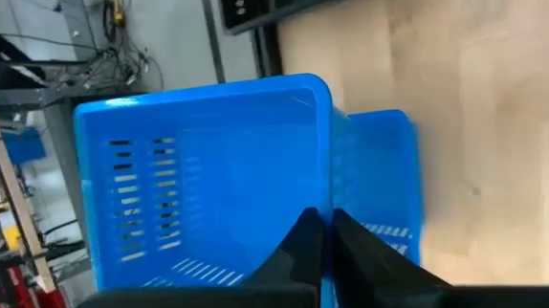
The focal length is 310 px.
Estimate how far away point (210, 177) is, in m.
0.201
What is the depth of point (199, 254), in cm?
20.9
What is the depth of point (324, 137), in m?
0.091
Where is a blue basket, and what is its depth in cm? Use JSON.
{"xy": [208, 160], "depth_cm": 19.9}
